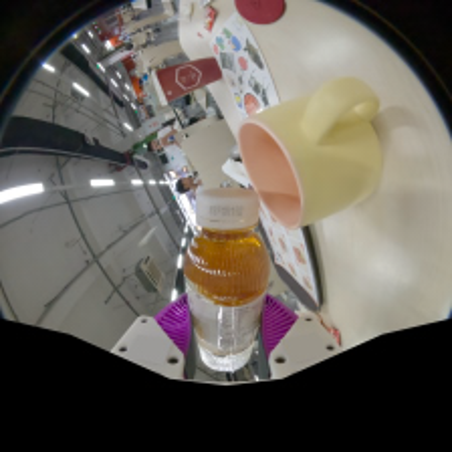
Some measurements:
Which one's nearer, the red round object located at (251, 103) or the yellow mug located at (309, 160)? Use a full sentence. Depth-wise, of the red round object located at (251, 103) and the yellow mug located at (309, 160), the nearer is the yellow mug.
